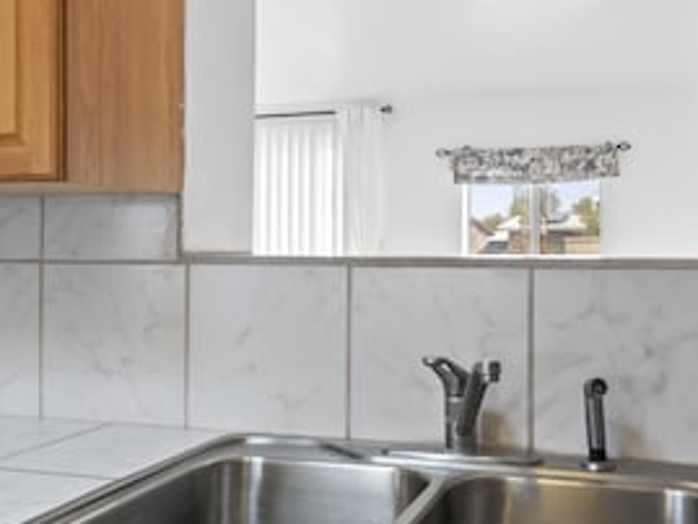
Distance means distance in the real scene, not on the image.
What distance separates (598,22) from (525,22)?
0.34m

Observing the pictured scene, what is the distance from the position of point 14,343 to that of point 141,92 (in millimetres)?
607

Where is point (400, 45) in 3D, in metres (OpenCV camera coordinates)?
(0.28, -1.11, 3.87)

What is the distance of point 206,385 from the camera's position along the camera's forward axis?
147cm

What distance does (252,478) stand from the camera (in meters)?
1.31

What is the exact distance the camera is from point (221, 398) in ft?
4.79

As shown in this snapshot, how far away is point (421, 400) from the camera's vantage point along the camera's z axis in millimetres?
1321

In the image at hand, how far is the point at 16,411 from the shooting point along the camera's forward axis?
164 centimetres

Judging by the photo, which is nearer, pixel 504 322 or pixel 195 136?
pixel 504 322

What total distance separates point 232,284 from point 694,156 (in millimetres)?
4067

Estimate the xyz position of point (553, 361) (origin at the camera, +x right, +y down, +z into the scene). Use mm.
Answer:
(344, 166, 1233)

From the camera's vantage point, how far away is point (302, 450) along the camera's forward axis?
133 centimetres

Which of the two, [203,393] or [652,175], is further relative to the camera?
[652,175]

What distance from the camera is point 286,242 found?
17.8ft

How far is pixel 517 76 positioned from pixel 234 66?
307 cm

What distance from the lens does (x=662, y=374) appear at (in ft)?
3.82

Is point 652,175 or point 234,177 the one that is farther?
point 652,175

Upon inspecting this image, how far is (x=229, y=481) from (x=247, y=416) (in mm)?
152

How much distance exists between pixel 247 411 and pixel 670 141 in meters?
3.99

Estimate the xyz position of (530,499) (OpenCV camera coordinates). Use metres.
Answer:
(0.28, 0.36, 1.13)

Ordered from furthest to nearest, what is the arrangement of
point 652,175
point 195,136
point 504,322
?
1. point 652,175
2. point 195,136
3. point 504,322

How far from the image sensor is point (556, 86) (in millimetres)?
4471

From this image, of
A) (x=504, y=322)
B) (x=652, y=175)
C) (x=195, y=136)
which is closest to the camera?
(x=504, y=322)
